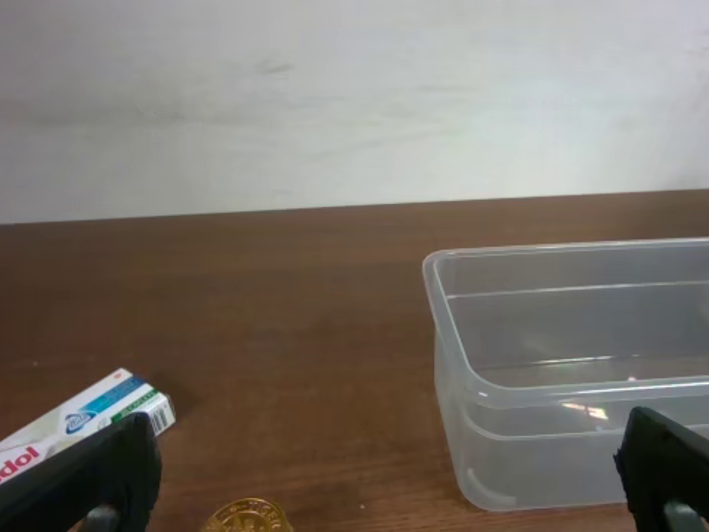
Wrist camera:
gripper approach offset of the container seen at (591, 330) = 22.1 centimetres
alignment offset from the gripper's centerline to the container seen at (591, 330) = 14.3 centimetres right and 12.2 centimetres down
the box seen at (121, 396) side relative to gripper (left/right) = left
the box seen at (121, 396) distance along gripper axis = 16.3 centimetres
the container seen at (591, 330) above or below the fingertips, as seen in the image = above
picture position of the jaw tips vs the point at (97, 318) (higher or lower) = lower
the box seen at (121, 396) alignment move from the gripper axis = 17.2 centimetres left and 13.4 centimetres down
